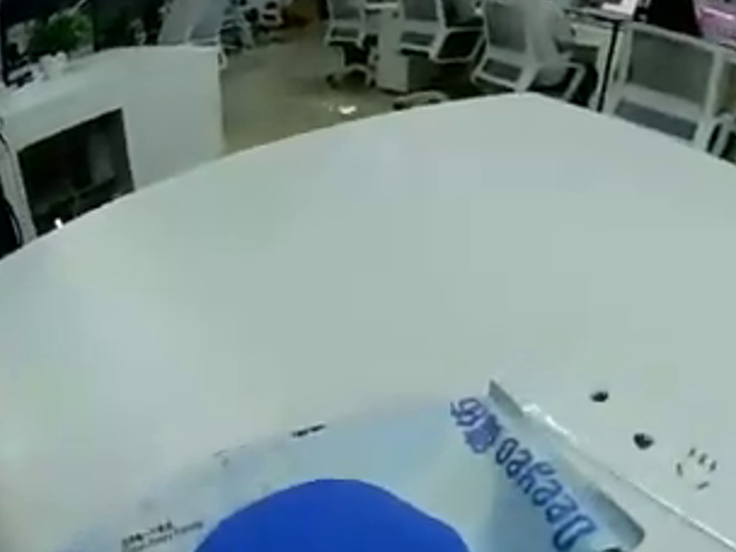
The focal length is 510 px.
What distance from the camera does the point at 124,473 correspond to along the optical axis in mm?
217

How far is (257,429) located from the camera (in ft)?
0.78

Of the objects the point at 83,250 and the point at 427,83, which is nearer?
the point at 83,250

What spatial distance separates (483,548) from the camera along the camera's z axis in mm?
156

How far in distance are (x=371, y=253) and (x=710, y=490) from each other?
0.27 metres

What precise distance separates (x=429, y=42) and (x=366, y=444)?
3.18 meters

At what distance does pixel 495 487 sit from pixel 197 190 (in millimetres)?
438

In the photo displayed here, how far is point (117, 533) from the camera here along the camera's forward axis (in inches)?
6.45

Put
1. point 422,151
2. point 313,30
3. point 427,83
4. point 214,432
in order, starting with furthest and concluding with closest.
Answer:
point 313,30
point 427,83
point 422,151
point 214,432

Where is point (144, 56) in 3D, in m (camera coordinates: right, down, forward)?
(-0.849, -0.813, 1.626)

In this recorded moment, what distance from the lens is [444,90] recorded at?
3254mm

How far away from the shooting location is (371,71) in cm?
368.7

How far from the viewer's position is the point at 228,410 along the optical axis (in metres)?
0.25

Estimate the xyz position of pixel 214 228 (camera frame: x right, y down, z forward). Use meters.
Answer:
(-0.133, -0.043, 0.426)

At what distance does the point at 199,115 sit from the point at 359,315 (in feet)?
5.47

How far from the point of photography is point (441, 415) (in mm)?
210

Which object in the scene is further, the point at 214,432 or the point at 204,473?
the point at 214,432

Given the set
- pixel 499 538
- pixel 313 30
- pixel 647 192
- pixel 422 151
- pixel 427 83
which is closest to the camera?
pixel 499 538

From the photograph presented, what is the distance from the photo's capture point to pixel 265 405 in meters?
0.25

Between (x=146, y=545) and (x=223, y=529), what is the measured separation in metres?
0.03

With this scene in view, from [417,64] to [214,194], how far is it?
3091mm

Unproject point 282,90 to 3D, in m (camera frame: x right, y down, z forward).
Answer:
(-0.749, -1.501, 3.943)

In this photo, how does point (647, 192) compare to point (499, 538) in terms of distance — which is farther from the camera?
point (647, 192)
